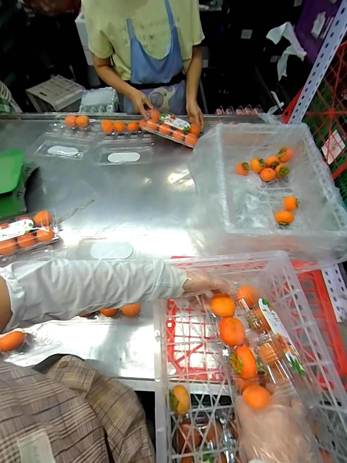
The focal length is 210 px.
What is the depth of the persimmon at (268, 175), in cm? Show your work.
Edges: (259, 175), (276, 175)
Physical size ≈ 6.3 cm
Apparent size = 276 - 259 = 17 px
Depth = focal length · physical size / apparent size = 210 · 6.3 / 17 = 77.8 cm
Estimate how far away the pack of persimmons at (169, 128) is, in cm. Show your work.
Edges: (140, 120), (197, 141)
Physical size ≈ 26.8 cm
Apparent size = √((197 - 140)² + (141 - 120)²) = 61 px
Depth = focal length · physical size / apparent size = 210 · 26.8 / 61 = 92.3 cm
